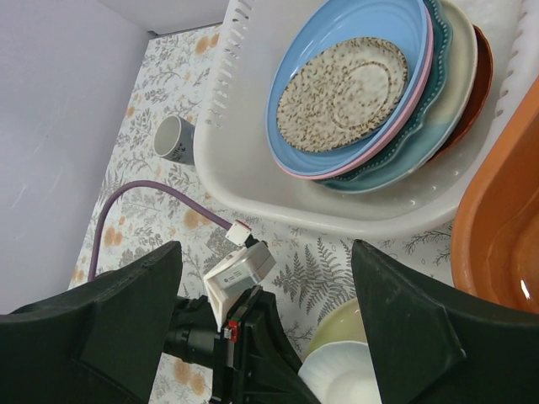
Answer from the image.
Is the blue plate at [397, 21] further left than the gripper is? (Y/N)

N

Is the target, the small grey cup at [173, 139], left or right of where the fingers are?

Left, that's it.

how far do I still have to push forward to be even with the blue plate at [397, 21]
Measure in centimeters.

23.0 cm more.

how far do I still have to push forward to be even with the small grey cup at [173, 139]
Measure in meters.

0.320 m.

